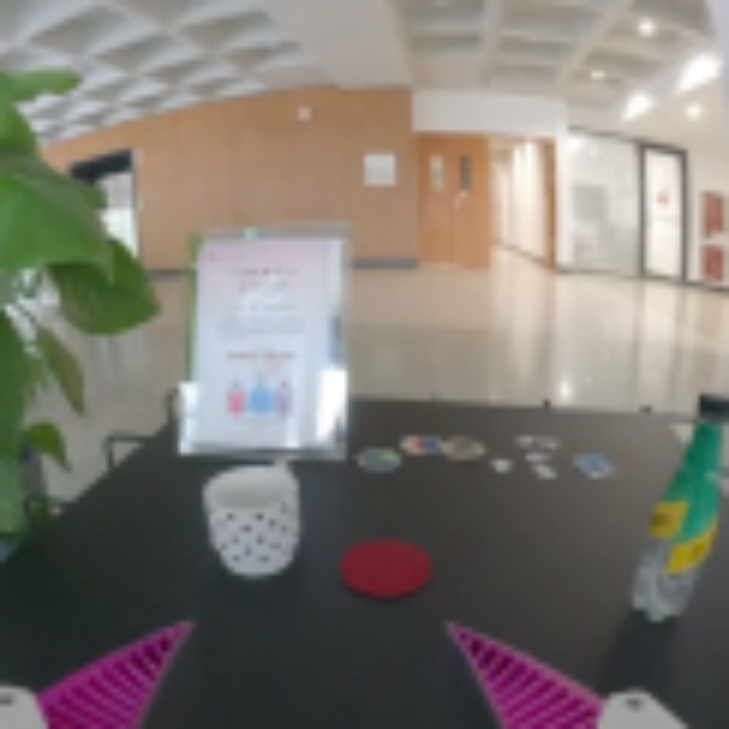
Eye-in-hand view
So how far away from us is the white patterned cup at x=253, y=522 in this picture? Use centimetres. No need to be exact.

44 centimetres

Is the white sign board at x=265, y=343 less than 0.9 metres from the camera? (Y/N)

Y

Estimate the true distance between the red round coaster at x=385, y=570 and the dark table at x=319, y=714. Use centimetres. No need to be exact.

18 centimetres

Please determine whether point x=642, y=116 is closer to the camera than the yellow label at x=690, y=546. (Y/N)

N

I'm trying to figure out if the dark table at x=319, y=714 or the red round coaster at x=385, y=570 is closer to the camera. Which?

the dark table

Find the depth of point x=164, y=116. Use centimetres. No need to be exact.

714 centimetres

